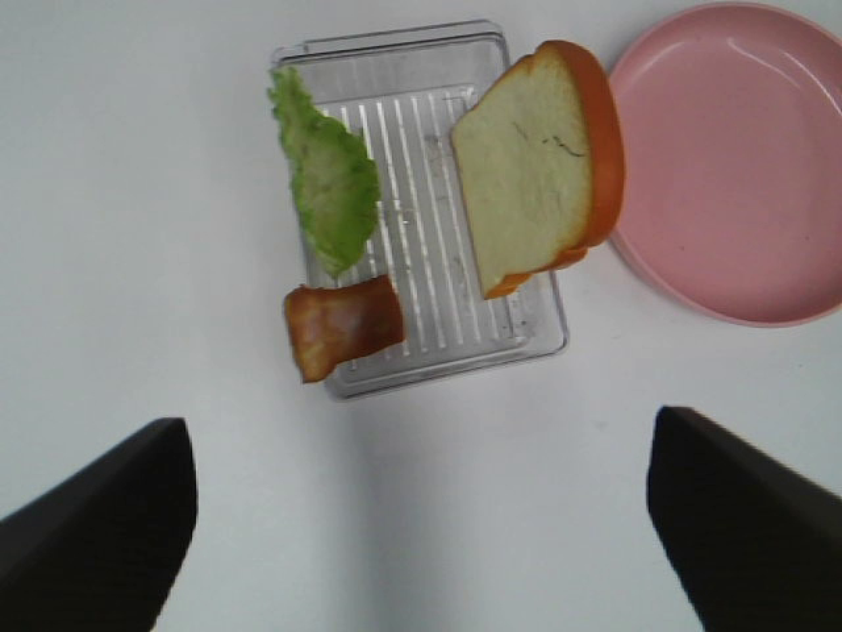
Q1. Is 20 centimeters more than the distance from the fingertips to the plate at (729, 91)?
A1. no

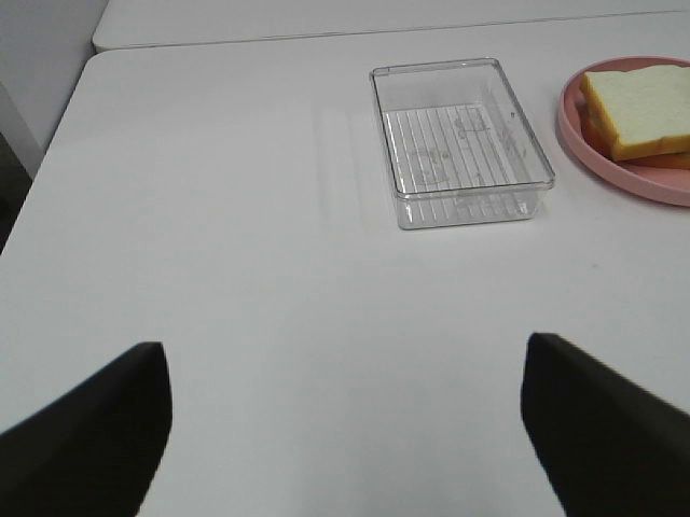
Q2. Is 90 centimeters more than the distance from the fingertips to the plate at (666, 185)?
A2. yes

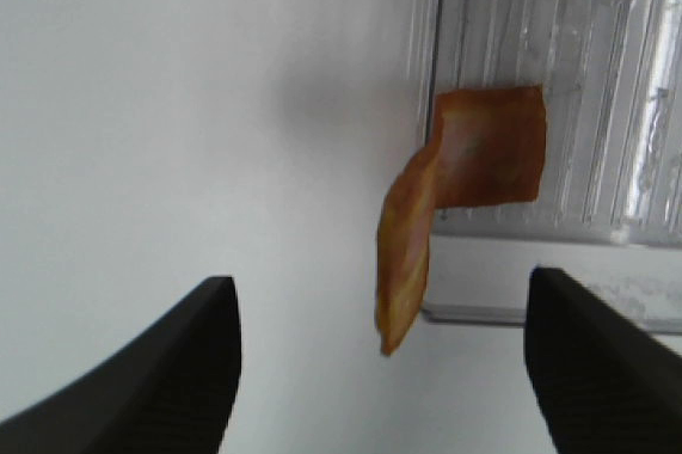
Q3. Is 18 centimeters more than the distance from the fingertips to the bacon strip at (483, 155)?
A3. yes

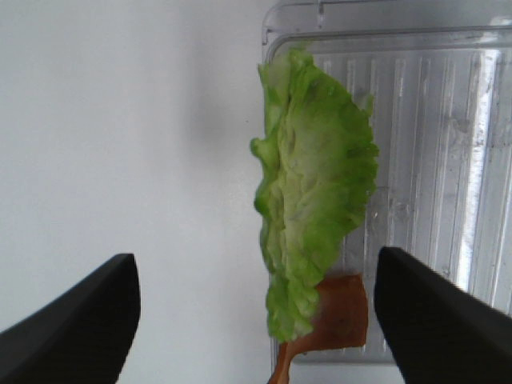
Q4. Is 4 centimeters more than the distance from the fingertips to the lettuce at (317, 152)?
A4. no

